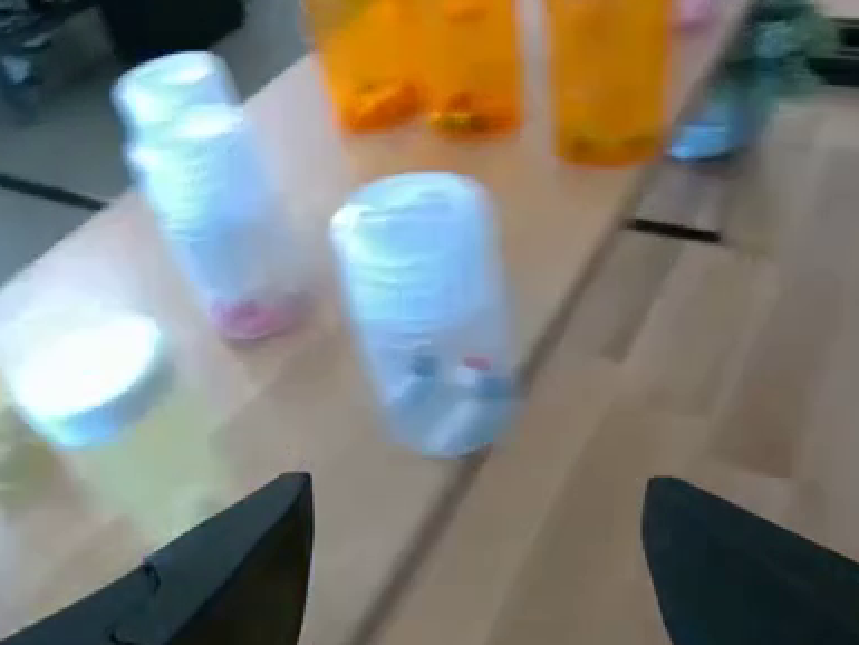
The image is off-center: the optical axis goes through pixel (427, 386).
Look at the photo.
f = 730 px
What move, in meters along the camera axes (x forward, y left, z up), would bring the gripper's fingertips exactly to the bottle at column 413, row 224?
(0.036, 0.013, 0.052)

